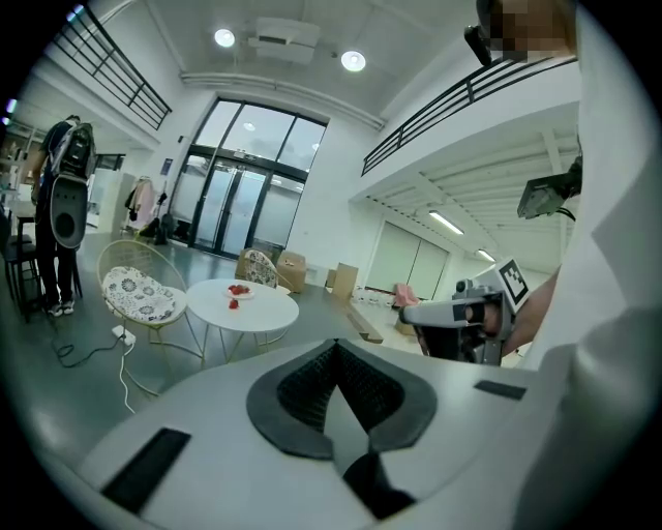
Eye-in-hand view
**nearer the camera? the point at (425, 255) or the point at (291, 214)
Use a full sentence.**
In the comparison between the point at (425, 255) and the point at (291, 214), the closer to the camera is the point at (291, 214).

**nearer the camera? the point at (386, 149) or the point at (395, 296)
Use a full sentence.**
In the comparison between the point at (386, 149) and the point at (395, 296), the closer to the camera is the point at (386, 149).

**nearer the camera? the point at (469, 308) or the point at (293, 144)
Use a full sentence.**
In the comparison between the point at (469, 308) and the point at (293, 144), the closer to the camera is the point at (469, 308).

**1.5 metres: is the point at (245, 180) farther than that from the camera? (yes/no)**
Yes.

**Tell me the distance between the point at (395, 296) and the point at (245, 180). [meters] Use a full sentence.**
Between the point at (395, 296) and the point at (245, 180), the distance is 5.37 metres.

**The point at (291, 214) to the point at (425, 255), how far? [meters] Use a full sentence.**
From the point at (291, 214) to the point at (425, 255) it is 4.38 metres.

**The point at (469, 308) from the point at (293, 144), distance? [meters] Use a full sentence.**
In the real scene, the point at (469, 308) and the point at (293, 144) are separated by 4.80 metres, point to point.

